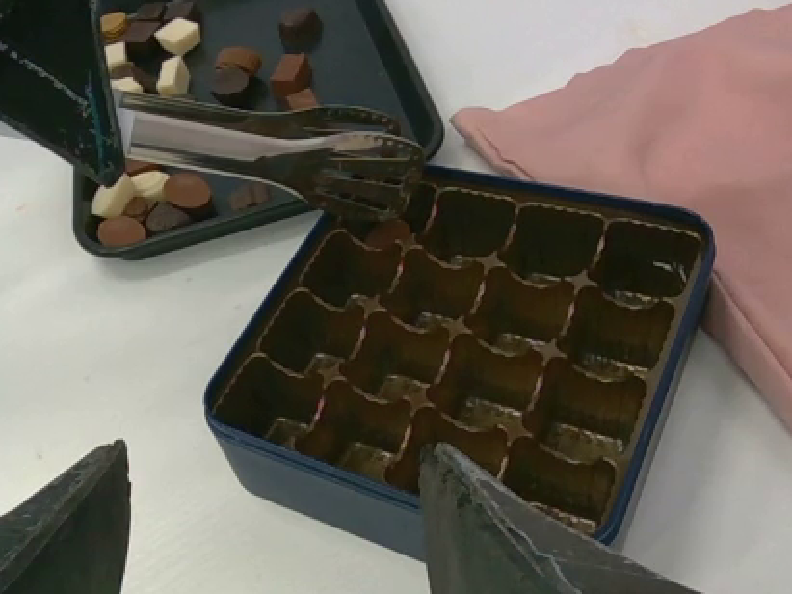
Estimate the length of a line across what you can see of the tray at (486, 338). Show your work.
True size ~ 18.5 cm
Edge pixels: (273, 287), (659, 422)
Apparent size = sqrt((659 - 273)**2 + (422 - 287)**2) = 409 px
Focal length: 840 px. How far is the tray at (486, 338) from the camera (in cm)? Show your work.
Distance = focal length * true size / apparent size = 840 * 18.5 / 409 = 38.0 cm
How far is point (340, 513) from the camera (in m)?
0.37
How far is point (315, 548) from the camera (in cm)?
38.2
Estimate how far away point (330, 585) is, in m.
0.37
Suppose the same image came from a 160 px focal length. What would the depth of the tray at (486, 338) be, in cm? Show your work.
Distance = focal length * true size / apparent size = 160 * 18.5 / 409 = 7.2 cm
